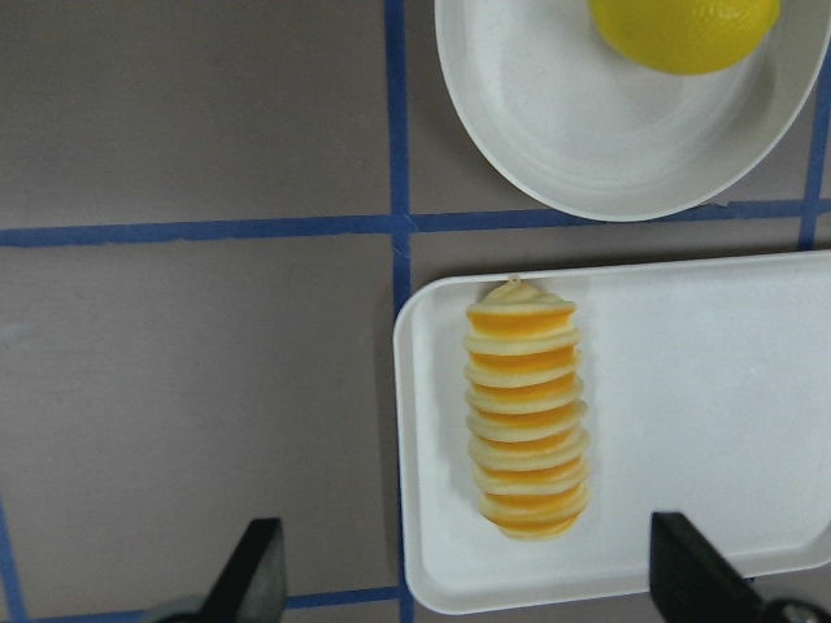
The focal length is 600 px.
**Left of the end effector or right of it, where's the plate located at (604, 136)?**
Right

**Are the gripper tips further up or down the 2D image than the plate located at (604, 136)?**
Down

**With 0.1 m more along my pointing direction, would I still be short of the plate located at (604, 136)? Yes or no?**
Yes

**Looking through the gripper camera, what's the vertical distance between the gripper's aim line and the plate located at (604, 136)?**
Up 0.136 m

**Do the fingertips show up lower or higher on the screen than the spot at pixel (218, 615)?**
Higher

